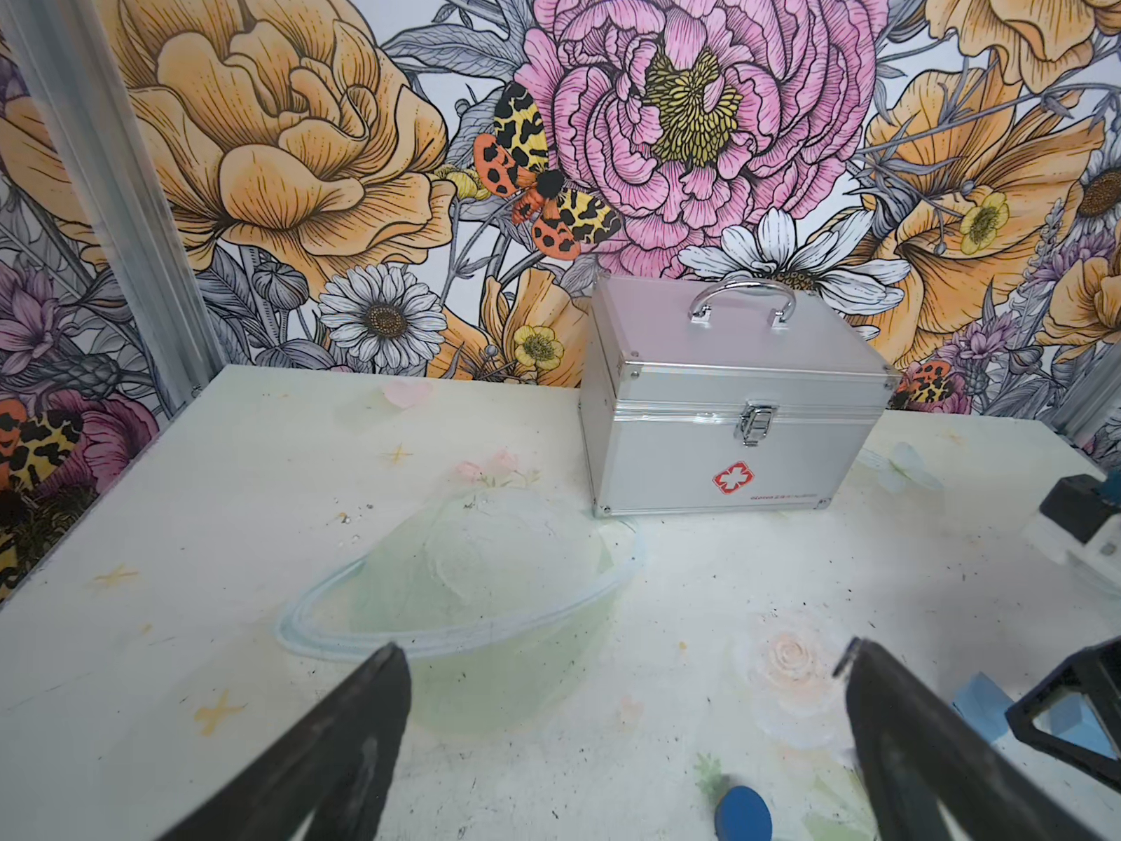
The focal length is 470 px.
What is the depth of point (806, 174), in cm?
49.5
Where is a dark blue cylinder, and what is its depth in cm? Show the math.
Pixel: (743, 812)
Edge pixels: (714, 812), (770, 812)
Span in pixels = 770 − 714 = 56 px
Physical span ≈ 3.3 cm
Depth = focal length × physical span ÷ span in pixels = 470 × 3.3 ÷ 56 = 27.7 cm
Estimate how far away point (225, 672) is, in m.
0.296
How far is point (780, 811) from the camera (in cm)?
29.0
